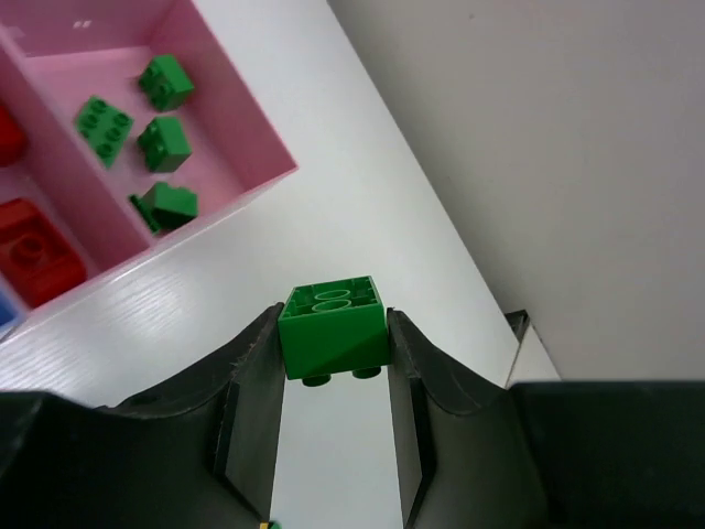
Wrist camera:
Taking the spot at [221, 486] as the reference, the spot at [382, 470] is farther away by 14 inches.
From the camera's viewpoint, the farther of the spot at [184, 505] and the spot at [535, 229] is the spot at [535, 229].
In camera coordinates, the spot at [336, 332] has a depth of 5 inches.
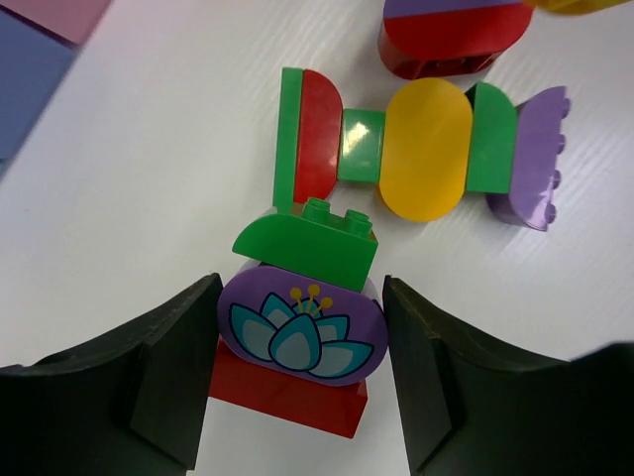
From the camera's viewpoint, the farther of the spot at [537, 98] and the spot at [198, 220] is the spot at [198, 220].
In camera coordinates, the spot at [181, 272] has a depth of 9 inches.
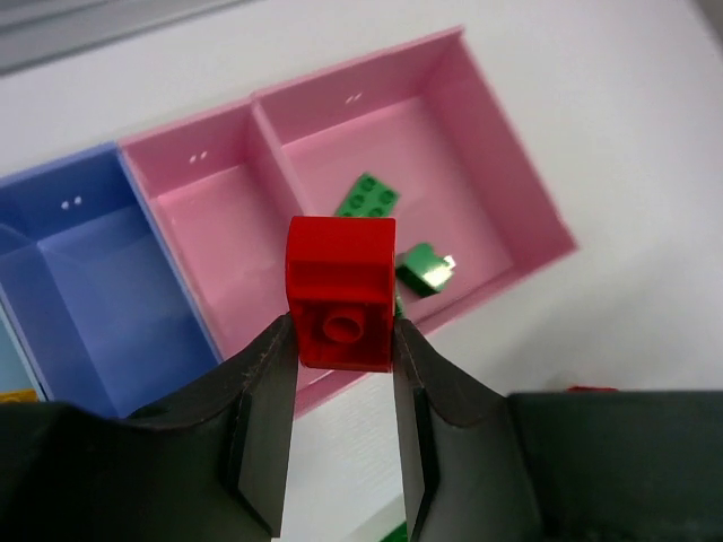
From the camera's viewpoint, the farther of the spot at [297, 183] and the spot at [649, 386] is the spot at [649, 386].
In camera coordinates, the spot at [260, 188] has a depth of 12 inches.
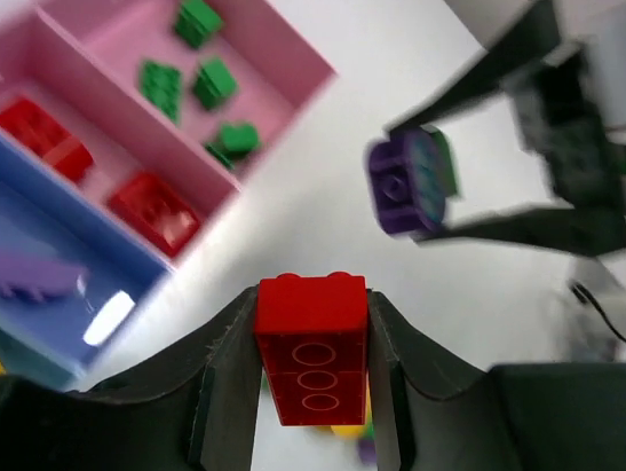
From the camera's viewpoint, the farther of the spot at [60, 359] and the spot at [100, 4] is the spot at [100, 4].
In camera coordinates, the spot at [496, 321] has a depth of 20 inches.
